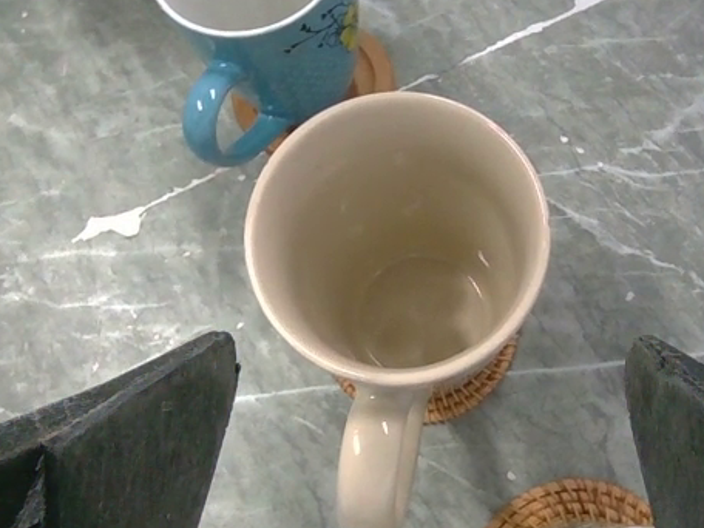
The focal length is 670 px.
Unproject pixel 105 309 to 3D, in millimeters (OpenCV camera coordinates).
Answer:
(-125, 24, 367)

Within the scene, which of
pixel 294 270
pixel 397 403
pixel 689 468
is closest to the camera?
pixel 689 468

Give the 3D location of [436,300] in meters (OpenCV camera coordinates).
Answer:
(0.042, 0.018, 0.328)

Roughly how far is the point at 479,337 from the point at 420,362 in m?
0.031

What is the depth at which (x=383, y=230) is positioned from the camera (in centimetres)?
28.4

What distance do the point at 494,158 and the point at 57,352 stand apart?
0.258 metres

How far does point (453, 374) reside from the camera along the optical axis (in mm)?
185

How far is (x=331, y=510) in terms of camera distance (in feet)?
1.051

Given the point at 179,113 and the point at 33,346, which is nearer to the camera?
the point at 33,346

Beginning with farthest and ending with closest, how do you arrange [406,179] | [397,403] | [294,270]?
1. [406,179]
2. [294,270]
3. [397,403]

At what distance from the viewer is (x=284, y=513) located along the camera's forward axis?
1.062 feet

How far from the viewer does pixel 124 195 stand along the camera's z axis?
15.17 inches

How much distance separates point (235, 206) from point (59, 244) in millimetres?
95

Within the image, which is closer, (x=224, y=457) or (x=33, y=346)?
(x=224, y=457)

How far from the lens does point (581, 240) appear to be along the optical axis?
338mm

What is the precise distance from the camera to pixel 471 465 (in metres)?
0.316

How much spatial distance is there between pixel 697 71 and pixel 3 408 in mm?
408

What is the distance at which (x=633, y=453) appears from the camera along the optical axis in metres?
0.304

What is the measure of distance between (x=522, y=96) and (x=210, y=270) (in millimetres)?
194

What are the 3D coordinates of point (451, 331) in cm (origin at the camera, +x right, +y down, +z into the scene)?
(5.0, 3.3, 32.6)

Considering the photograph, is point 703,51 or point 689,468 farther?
point 703,51

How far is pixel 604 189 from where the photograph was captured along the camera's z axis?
34.4 centimetres

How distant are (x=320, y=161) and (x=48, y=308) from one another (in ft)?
0.705
